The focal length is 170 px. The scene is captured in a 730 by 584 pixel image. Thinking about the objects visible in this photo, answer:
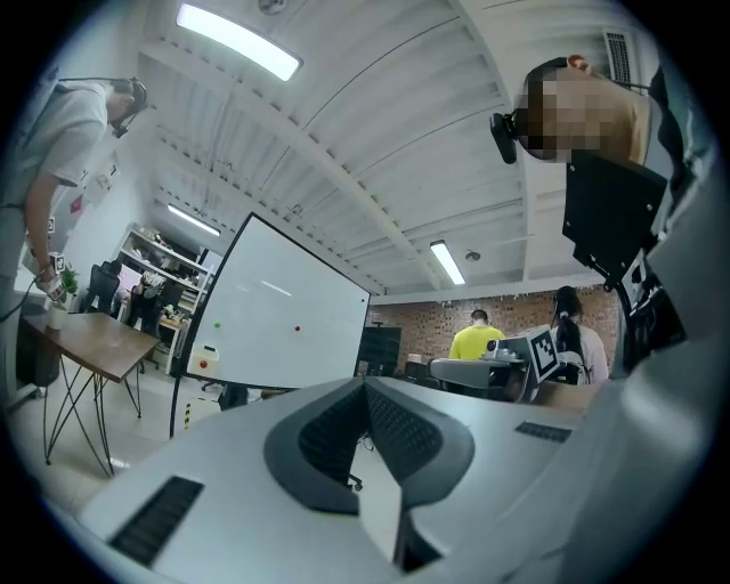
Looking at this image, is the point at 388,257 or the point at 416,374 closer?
the point at 416,374

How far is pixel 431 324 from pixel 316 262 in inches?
130.45

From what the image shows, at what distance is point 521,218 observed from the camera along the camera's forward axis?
75.61 inches

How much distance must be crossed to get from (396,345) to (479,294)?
2105mm

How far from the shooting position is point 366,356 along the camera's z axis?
372.9 centimetres

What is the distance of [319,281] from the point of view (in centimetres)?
133.8

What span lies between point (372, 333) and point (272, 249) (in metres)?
3.204

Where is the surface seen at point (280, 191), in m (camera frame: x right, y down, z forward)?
(-1.394, -1.524, 2.433)

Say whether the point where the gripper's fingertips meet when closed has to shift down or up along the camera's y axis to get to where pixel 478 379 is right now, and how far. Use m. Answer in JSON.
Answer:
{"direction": "down", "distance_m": 0.061}

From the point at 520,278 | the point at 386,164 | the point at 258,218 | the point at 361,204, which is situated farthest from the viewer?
the point at 520,278

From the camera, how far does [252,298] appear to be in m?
0.904

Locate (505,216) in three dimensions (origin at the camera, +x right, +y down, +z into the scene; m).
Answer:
(2.019, -0.991, 1.989)

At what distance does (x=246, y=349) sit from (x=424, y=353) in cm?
360.3

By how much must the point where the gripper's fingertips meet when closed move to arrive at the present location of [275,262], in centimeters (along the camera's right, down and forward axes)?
(-59.8, -19.6, 93.6)

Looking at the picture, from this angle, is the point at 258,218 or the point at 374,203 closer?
the point at 258,218

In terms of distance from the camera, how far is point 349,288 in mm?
1608

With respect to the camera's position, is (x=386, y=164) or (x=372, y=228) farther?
(x=372, y=228)

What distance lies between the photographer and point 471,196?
190.9 cm

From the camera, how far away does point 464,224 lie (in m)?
2.371

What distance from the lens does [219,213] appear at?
123.42 inches

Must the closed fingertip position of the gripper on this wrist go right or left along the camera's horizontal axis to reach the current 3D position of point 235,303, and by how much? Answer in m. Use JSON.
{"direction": "left", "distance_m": 0.730}

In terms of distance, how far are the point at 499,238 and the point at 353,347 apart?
9.348 feet

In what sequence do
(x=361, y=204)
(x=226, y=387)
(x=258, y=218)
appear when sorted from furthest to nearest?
(x=361, y=204), (x=226, y=387), (x=258, y=218)

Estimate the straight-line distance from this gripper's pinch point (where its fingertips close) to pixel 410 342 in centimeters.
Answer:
419.7

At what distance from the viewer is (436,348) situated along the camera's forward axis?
3.483 meters

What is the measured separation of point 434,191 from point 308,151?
5.259 ft

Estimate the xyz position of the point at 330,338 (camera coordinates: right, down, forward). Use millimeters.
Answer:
(-290, 437, 1352)
